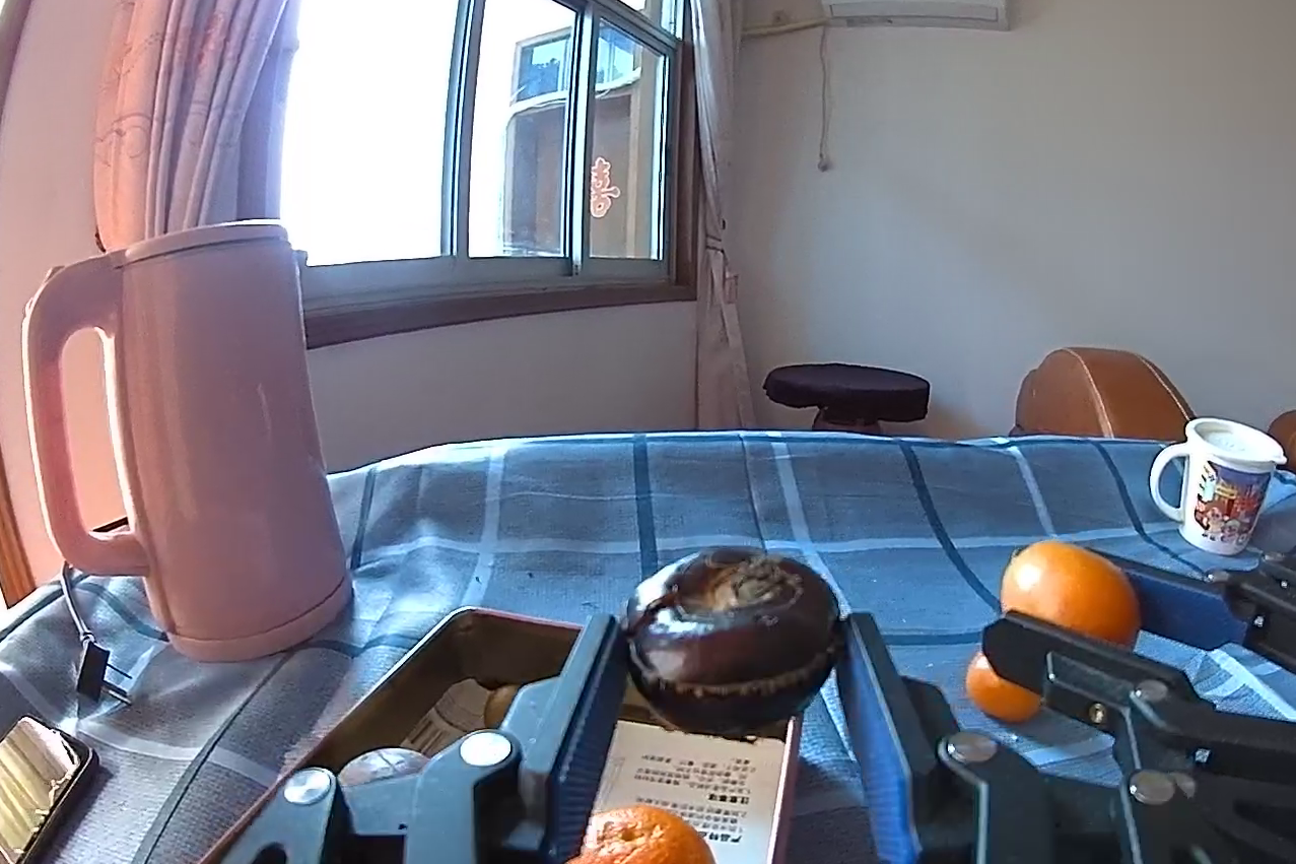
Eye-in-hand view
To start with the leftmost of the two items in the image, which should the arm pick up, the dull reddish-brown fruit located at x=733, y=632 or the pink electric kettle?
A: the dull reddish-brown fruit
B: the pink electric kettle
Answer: B
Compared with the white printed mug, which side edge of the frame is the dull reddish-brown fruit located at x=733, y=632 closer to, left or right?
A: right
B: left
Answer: B
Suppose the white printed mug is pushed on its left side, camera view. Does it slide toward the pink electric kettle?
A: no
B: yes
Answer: A
